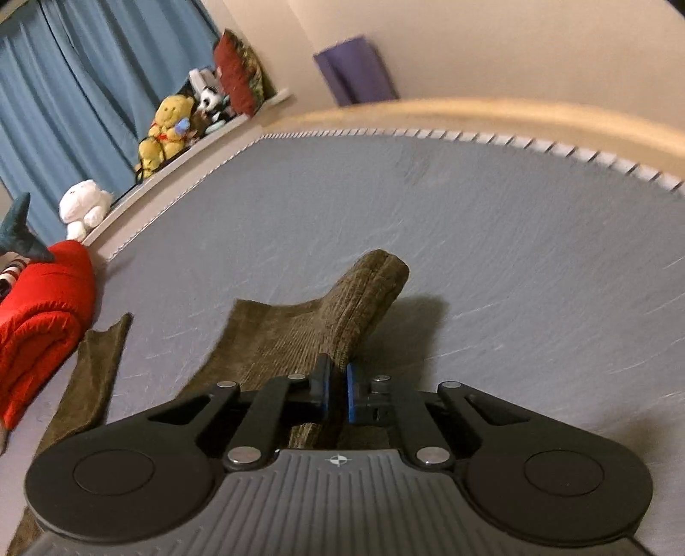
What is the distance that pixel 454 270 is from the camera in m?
0.28

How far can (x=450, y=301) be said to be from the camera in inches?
10.09

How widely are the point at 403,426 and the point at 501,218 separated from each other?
0.962ft

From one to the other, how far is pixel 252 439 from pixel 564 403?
0.617 ft

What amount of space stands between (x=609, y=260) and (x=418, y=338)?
18.4 cm

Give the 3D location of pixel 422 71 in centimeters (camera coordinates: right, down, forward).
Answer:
(26.5, -71.3, 85.5)

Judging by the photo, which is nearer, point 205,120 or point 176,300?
point 176,300

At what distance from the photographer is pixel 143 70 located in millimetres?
1300

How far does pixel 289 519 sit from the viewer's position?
41mm

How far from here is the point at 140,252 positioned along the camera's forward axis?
0.89m

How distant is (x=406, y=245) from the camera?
1.092ft

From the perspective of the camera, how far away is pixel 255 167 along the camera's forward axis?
892 mm

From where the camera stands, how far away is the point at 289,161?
77.7cm

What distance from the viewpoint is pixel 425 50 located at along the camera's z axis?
77.8 centimetres

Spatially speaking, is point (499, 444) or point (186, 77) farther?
point (186, 77)

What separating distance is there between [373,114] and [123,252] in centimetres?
103.6

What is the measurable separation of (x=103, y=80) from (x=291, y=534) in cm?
219.7

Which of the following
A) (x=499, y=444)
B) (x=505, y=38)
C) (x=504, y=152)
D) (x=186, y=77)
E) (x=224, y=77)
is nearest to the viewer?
(x=499, y=444)

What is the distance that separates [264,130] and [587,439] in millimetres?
1411

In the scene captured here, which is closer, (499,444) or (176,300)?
(499,444)

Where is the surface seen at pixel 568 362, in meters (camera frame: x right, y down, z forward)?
(0.152, 0.050, 0.171)

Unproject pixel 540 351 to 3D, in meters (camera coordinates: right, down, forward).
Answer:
(0.137, 0.044, 0.187)

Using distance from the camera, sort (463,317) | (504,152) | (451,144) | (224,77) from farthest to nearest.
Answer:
1. (224,77)
2. (451,144)
3. (504,152)
4. (463,317)
